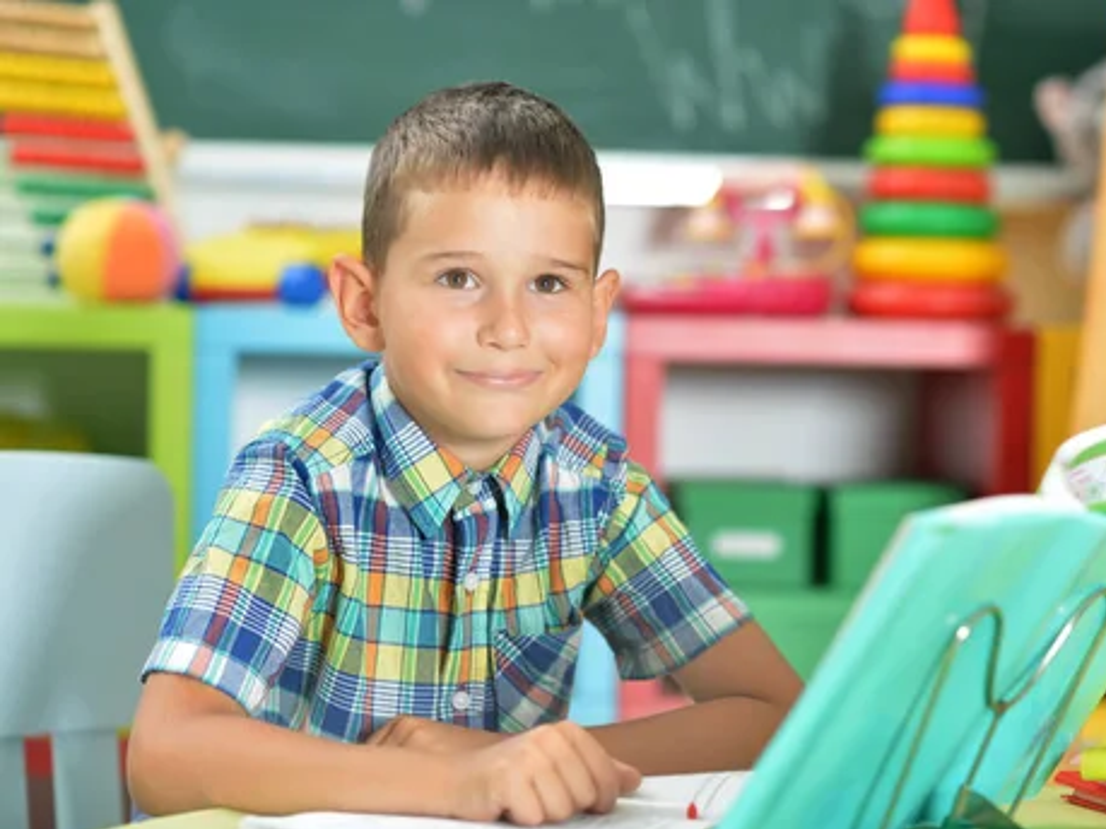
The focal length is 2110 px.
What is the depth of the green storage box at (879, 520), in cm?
307.6
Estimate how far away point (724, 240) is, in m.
3.242
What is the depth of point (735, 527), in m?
3.064
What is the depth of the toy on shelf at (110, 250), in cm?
282.6
